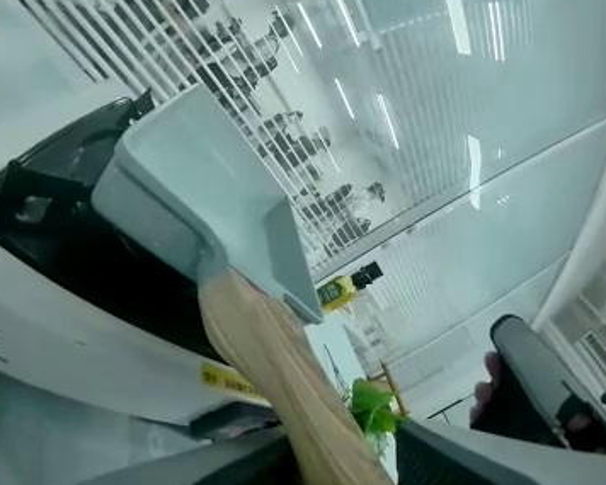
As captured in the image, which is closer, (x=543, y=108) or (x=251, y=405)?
(x=251, y=405)

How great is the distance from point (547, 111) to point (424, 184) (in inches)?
20.23

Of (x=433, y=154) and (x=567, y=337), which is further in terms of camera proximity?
(x=567, y=337)

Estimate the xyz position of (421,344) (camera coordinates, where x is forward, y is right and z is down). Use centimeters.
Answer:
(142.0, 74.2, 63.8)

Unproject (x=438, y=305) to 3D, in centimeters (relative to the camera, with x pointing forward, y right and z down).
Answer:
(116.0, 68.6, 30.6)

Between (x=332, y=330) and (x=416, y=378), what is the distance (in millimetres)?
1665

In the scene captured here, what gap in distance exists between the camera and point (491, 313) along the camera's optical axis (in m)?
1.434

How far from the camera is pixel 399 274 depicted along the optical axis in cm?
93.3

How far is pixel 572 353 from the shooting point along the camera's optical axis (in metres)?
1.828

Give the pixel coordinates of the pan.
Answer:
(198, 181)

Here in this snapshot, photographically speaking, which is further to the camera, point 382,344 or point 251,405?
point 382,344

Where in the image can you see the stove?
(19,312)

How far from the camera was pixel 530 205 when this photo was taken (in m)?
0.842

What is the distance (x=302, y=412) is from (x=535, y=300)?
2.526 meters

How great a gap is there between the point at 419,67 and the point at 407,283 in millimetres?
762

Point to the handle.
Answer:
(273, 363)

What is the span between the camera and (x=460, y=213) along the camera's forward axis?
0.801 metres

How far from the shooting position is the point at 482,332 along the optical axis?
1.594 meters

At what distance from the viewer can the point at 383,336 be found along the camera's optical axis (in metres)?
1.223

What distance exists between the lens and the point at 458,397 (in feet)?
8.429
